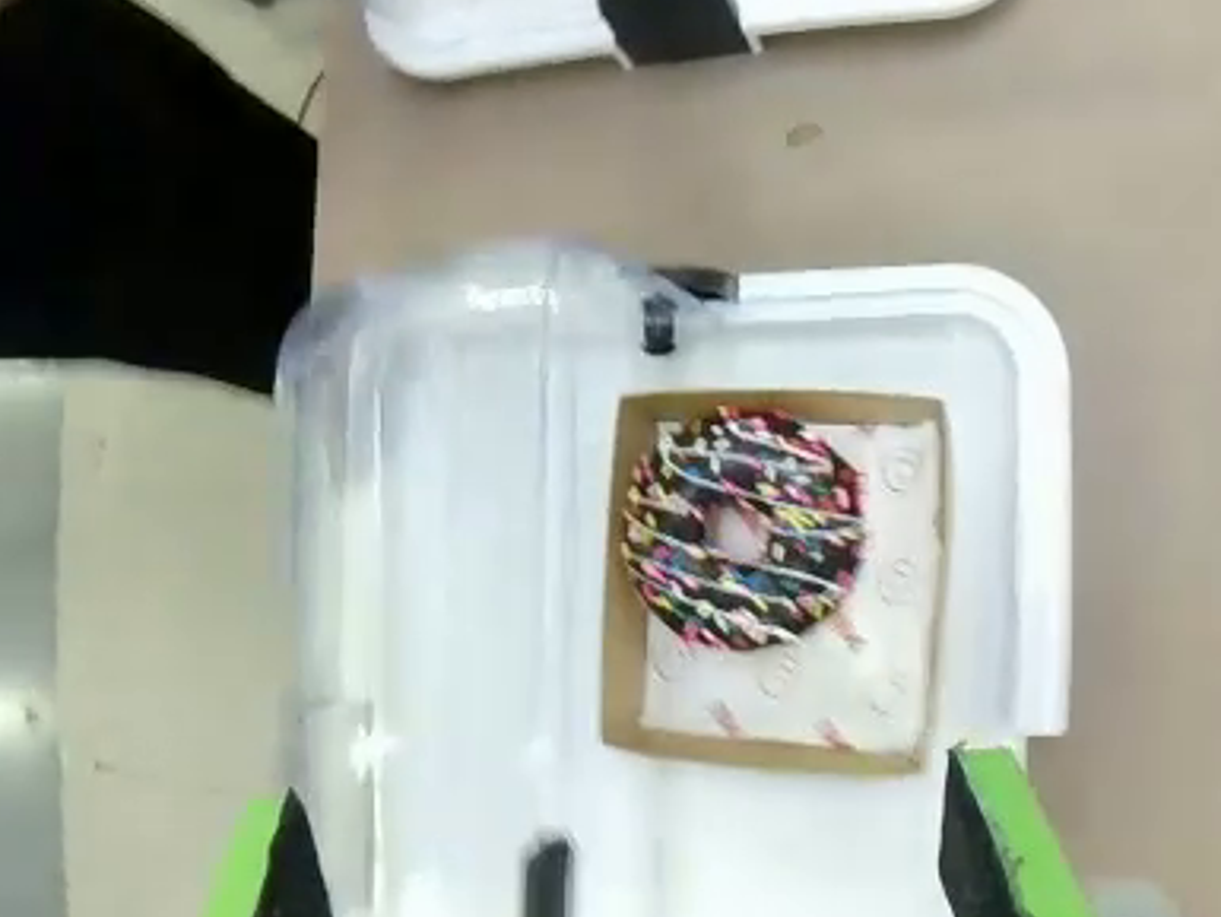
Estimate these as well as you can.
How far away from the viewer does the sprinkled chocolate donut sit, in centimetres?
42 centimetres
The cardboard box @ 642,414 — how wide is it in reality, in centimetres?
13 centimetres
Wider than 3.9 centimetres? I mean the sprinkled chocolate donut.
yes
